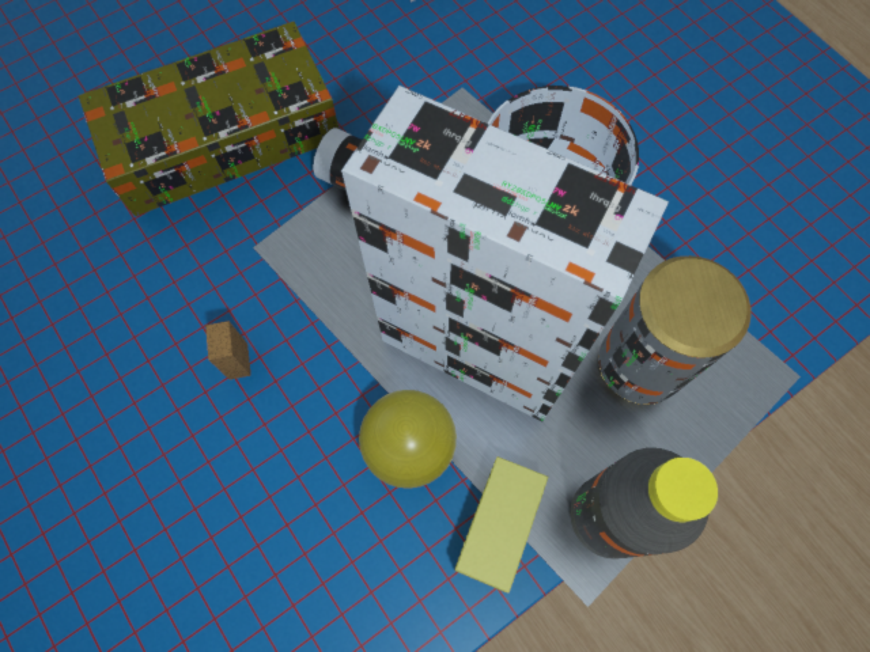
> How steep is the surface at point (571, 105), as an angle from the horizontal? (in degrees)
around 90 degrees
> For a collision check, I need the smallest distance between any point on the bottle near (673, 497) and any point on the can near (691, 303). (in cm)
around 5.6 cm
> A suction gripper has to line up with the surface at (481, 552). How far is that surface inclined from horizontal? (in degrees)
around 0 degrees
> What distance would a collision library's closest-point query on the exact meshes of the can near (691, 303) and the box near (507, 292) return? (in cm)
around 1.9 cm
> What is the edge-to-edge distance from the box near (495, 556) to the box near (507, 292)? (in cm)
around 4.2 cm
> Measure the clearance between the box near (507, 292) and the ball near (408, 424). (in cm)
around 2.9 cm
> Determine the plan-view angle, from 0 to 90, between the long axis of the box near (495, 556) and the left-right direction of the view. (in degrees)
around 68 degrees
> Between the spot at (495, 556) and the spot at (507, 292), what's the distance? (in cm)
around 19.6 cm
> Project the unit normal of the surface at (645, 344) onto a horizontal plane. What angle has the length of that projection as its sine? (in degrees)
around 90 degrees
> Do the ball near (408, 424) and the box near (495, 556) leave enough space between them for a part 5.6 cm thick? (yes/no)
no
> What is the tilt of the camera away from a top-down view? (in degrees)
around 21 degrees
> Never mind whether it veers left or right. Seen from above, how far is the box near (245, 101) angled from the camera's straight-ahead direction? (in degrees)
around 67 degrees
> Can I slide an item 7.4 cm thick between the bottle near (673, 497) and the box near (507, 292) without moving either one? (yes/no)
no
